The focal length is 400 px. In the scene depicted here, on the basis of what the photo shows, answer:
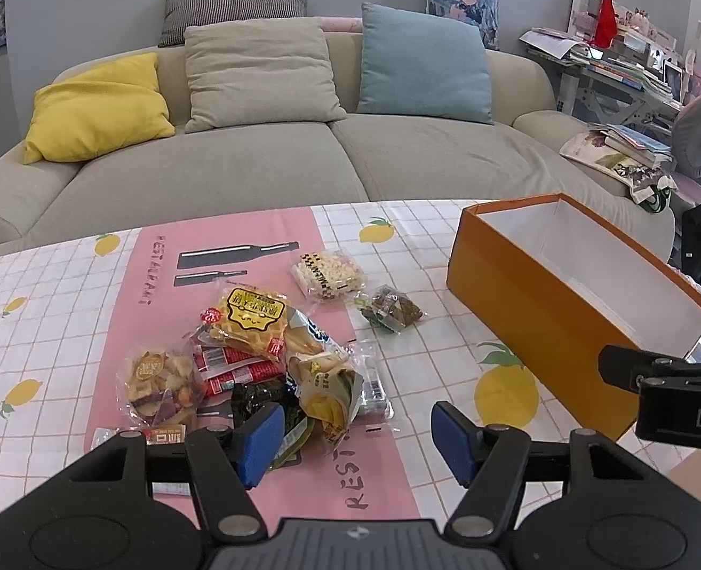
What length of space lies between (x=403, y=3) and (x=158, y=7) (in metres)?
0.904

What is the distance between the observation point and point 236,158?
0.819 m

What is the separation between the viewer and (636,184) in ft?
3.024

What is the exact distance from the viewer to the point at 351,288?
48.7 cm

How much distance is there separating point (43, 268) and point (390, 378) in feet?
1.889

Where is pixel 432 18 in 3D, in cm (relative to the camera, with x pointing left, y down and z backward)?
(-27.4, -92.5, -113.2)

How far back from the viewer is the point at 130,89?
36.45 inches

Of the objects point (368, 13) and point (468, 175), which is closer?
point (468, 175)

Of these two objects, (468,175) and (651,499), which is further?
(468,175)

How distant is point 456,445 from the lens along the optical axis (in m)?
0.110

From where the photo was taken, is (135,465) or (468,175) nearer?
(135,465)

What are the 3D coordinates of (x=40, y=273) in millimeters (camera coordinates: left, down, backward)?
(503, -30, -504)

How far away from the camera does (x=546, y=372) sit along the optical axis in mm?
386

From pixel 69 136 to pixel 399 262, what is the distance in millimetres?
921

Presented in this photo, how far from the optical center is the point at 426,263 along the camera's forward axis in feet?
1.823

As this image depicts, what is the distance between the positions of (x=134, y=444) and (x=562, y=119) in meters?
1.609

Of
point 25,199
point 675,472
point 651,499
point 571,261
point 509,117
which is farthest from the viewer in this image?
point 509,117

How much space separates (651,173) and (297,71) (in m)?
1.099

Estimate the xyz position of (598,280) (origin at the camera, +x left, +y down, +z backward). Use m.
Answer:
(-0.365, -0.013, -0.507)

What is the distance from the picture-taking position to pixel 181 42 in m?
1.055

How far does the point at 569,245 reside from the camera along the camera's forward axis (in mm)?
540

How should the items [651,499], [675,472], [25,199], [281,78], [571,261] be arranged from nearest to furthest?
[651,499] < [675,472] < [571,261] < [25,199] < [281,78]

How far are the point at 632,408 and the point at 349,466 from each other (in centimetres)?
26.7
